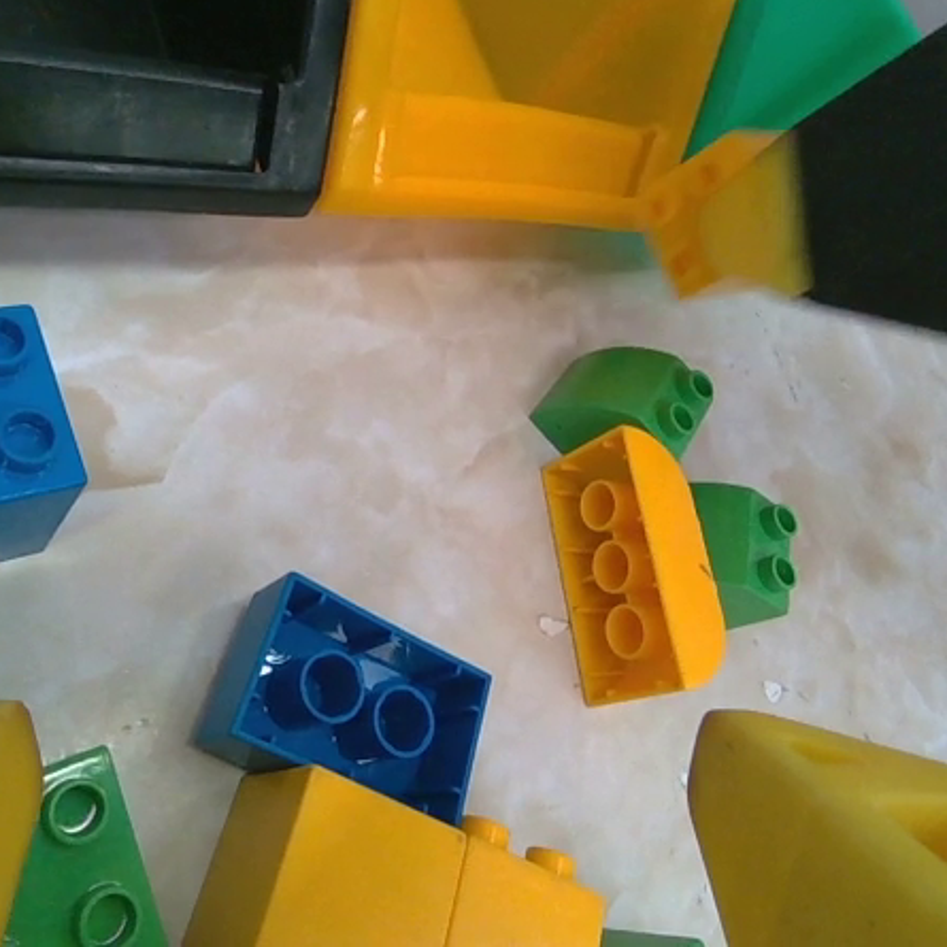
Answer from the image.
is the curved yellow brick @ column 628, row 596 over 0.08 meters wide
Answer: no
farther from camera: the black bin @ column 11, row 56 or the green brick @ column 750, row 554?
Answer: The green brick, I'd say.
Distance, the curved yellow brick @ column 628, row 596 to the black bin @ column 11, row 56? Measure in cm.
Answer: Roughly 17.4 centimeters.
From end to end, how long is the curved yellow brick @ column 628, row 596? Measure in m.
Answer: Maybe 0.064 meters.
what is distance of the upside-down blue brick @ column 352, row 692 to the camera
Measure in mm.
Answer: It's roughly 155 millimeters from the lens.
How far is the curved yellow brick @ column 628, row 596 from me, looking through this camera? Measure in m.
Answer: About 0.204 meters from the camera.
